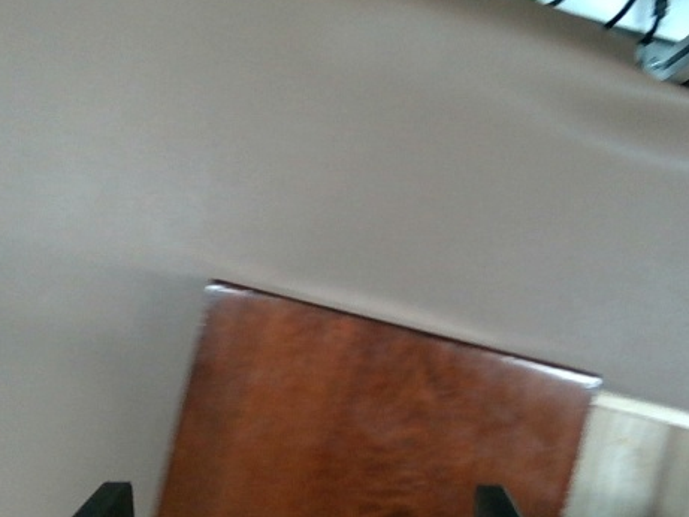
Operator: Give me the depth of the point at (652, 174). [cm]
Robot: Approximately 58.9 cm
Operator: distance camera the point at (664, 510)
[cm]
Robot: Approximately 44.2 cm
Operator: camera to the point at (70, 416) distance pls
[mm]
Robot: Approximately 582 mm
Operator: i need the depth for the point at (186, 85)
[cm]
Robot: Approximately 60.4 cm
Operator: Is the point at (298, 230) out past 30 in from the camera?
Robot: No
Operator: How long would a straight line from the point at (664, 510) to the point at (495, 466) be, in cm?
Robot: Approximately 18.5 cm
